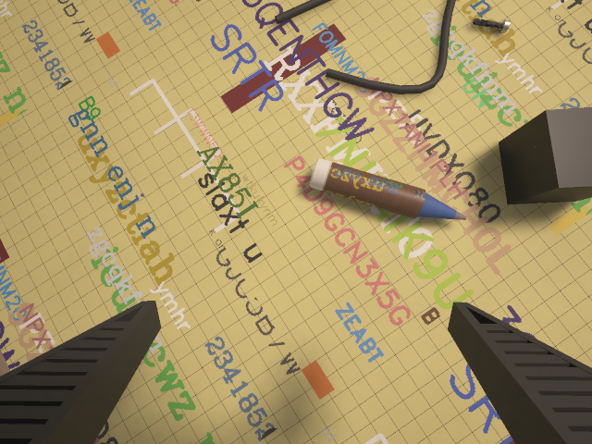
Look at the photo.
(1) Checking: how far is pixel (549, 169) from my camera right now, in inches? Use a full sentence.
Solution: Seen from the camera, pixel (549, 169) lies at a depth of 6.2 in.
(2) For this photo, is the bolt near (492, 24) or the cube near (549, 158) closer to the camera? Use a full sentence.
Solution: The bolt near (492, 24) and the cube near (549, 158) differ in depth, and the closer of them is the cube.
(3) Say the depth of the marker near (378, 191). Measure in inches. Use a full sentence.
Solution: From the viewpoint of this photo, the marker near (378, 191) is 7.1 in away.
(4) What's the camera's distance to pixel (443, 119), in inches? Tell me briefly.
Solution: The depth of pixel (443, 119) is 8.0 in.
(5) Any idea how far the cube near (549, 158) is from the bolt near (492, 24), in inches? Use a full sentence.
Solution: Measured in 3D, the distance from the cube near (549, 158) to the bolt near (492, 24) is 4.4 in.
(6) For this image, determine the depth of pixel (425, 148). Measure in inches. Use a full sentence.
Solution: From the viewpoint of this photo, pixel (425, 148) is 7.9 in away.
